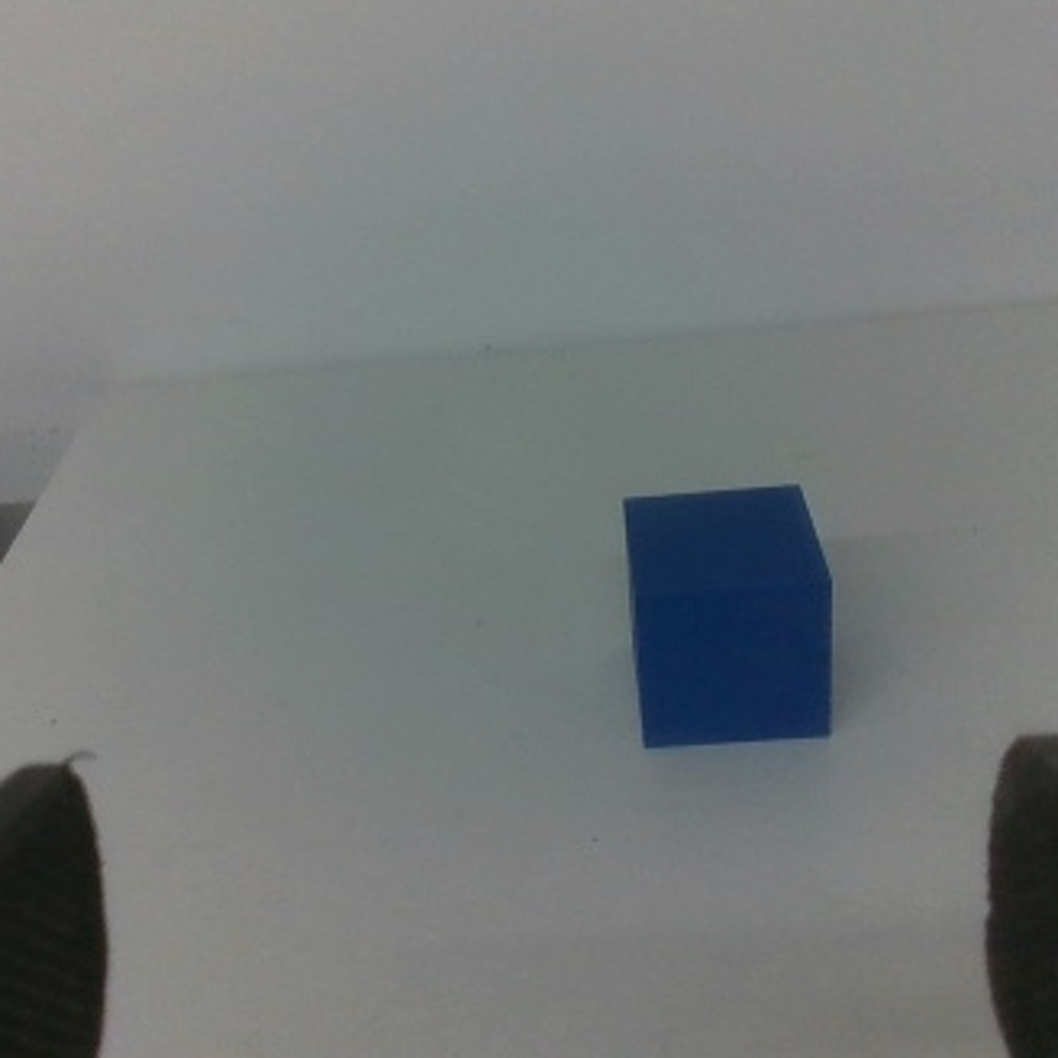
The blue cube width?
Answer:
Roughly 50 mm
